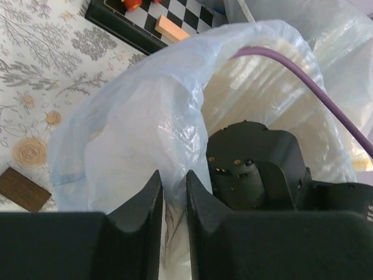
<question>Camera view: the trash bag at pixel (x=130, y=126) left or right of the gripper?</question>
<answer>Left.</answer>
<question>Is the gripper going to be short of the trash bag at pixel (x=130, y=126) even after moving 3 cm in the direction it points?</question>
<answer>No.</answer>
